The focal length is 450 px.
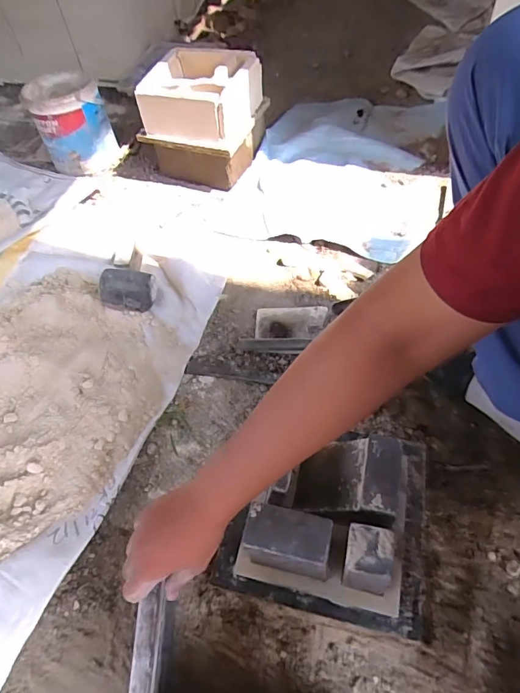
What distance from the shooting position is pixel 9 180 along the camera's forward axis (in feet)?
3.653

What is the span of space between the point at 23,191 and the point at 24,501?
0.774 m

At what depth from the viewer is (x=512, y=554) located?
55.0 centimetres

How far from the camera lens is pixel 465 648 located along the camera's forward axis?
50.6 centimetres

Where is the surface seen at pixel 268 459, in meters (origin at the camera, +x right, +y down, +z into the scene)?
(0.008, 0.107, 0.422)

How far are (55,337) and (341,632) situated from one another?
0.655 meters

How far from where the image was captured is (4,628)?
53.4 cm

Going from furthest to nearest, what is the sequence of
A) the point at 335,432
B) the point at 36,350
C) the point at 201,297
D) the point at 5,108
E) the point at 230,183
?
the point at 5,108
the point at 230,183
the point at 201,297
the point at 36,350
the point at 335,432

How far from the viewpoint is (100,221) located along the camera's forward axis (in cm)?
100.6

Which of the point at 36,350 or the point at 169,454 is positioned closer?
the point at 169,454

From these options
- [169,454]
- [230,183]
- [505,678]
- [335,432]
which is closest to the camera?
[335,432]

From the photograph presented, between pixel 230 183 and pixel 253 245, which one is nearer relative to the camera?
pixel 253 245

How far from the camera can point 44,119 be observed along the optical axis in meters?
1.003

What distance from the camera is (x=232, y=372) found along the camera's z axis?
2.467 ft

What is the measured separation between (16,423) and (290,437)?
0.525 meters

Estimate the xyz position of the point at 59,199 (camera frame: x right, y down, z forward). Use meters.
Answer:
(-0.471, -0.346, 1.048)

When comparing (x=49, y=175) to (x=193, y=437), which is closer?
(x=193, y=437)

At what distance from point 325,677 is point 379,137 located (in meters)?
1.126

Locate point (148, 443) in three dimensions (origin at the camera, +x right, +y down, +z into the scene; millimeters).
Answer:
(-174, 151, 698)

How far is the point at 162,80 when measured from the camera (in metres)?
0.938

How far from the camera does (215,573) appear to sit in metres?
0.567

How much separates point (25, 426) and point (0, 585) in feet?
0.779

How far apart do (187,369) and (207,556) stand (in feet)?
1.167
